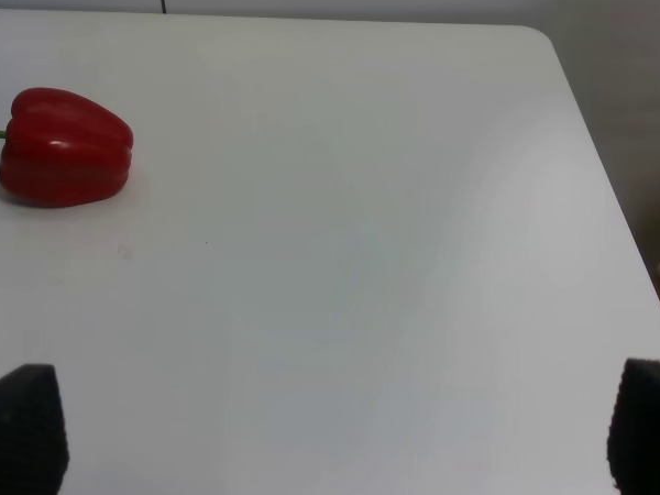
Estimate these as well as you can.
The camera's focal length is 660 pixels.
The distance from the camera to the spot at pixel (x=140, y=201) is 50.6 cm.
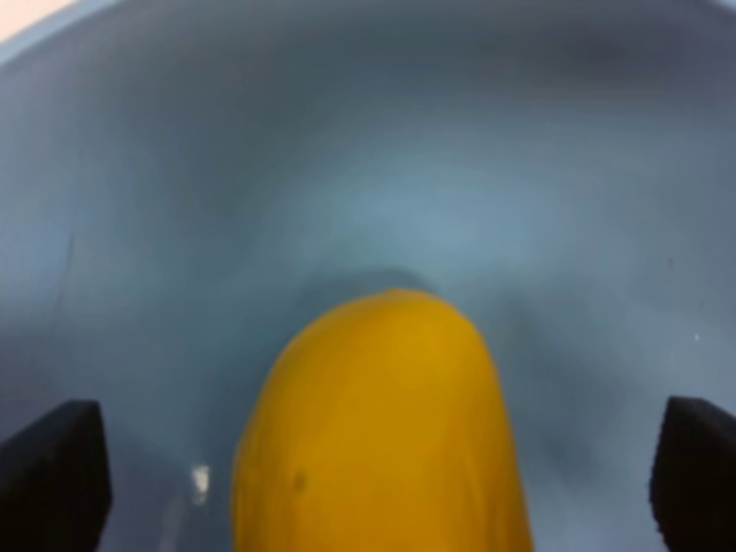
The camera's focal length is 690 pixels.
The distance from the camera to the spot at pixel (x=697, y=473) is 10.8 cm.
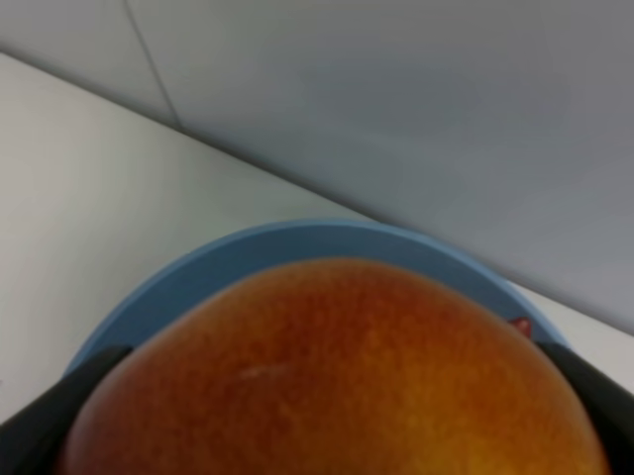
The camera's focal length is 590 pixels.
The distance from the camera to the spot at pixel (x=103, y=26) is 30.8 cm.
